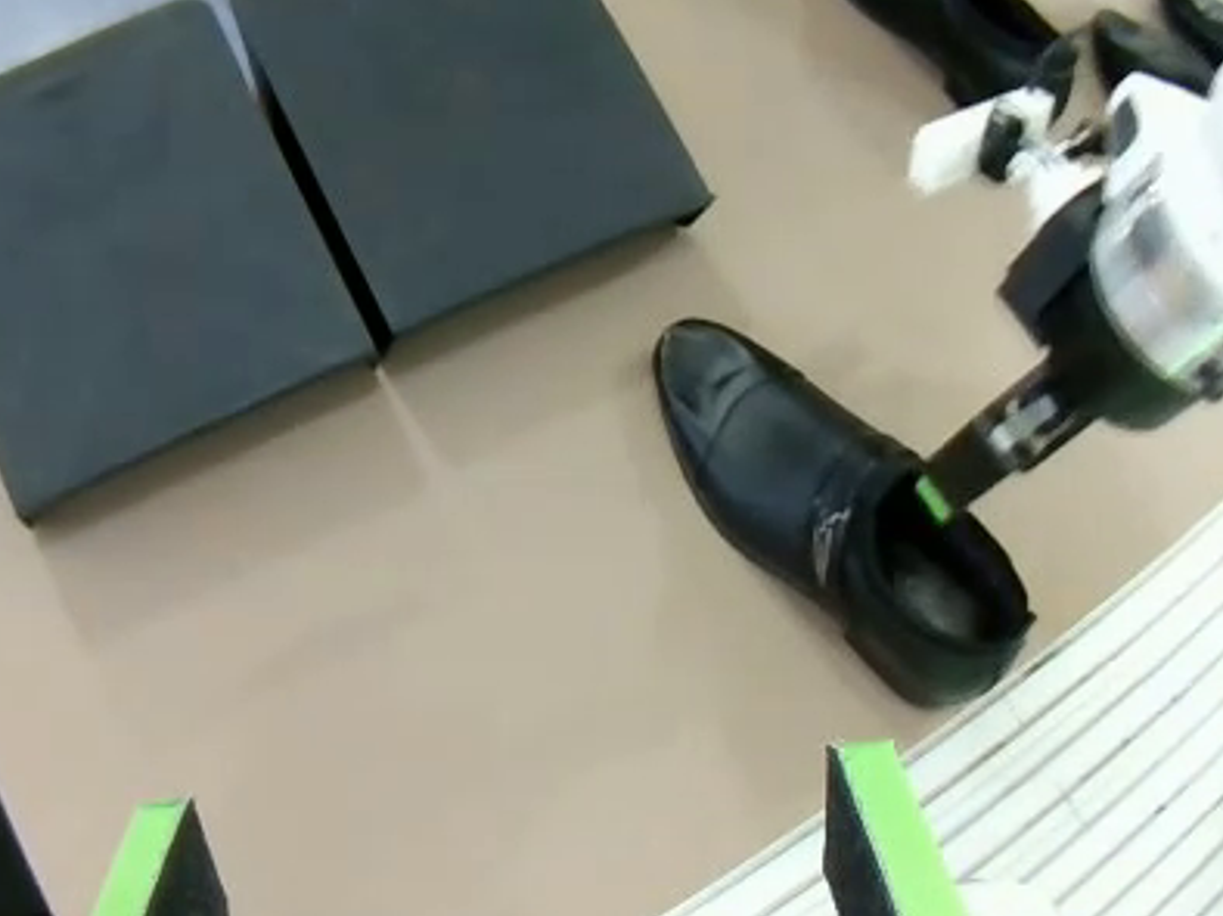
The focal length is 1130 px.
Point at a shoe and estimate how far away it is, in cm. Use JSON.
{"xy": [808, 479], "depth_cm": 58.7}
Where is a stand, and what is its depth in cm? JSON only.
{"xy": [296, 184], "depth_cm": 63.7}
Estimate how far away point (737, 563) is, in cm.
63.5
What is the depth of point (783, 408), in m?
0.622
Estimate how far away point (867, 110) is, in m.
0.765
